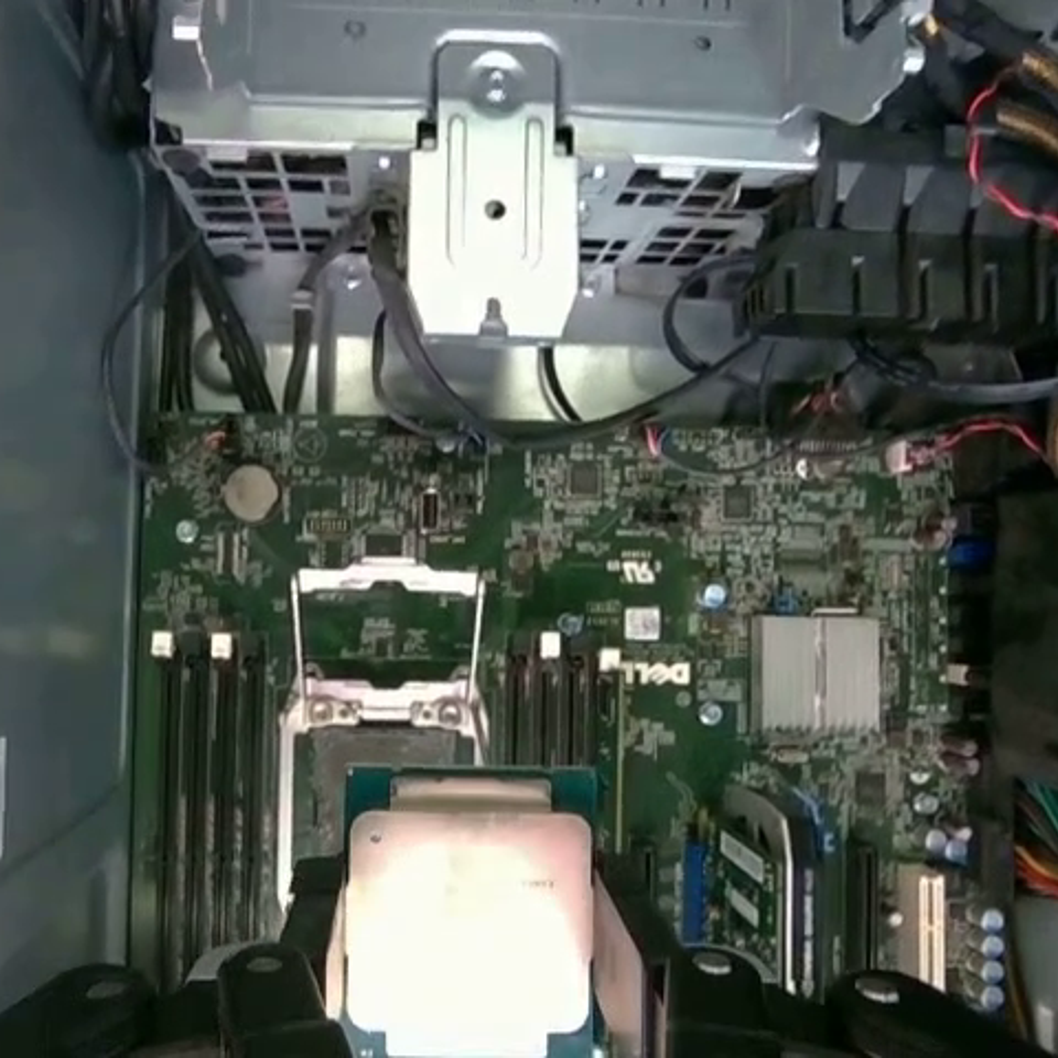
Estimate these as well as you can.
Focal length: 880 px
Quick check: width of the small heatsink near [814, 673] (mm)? approx. 48mm
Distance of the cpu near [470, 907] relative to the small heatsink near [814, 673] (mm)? approx. 215mm
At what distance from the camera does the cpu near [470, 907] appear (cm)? approx. 15cm
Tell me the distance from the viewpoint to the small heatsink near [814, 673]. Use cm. approx. 32cm
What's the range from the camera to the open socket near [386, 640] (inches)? approx. 13in
